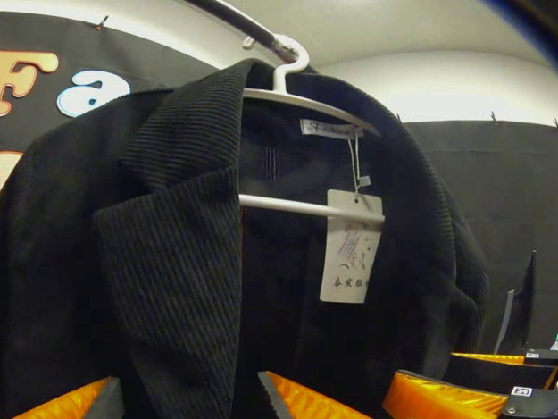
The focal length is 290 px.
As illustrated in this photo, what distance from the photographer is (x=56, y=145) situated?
141 millimetres

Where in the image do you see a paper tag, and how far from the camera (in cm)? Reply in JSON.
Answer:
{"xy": [351, 250], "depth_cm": 20.7}

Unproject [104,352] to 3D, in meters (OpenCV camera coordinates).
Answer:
(-0.096, 0.093, 0.121)

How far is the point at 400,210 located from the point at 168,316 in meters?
0.171

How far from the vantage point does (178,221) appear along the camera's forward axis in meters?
0.133

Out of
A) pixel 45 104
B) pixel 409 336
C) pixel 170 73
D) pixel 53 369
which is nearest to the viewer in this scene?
pixel 53 369

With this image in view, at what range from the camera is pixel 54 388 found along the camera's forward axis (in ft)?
0.319

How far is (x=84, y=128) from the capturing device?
0.502ft

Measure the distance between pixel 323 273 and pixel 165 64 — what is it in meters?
1.098

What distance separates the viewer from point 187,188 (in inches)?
5.40

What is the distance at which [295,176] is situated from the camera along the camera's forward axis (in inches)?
8.37

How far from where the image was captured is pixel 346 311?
0.198 m

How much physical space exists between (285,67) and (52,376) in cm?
31.3

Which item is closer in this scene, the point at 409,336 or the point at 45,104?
the point at 409,336

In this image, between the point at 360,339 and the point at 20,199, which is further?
the point at 360,339

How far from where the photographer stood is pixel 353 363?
18.0cm

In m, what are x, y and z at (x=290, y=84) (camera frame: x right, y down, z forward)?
(0.018, -0.119, 0.223)

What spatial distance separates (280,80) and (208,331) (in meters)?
0.209

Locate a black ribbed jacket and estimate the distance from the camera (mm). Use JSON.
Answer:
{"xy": [163, 281], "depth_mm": 122}
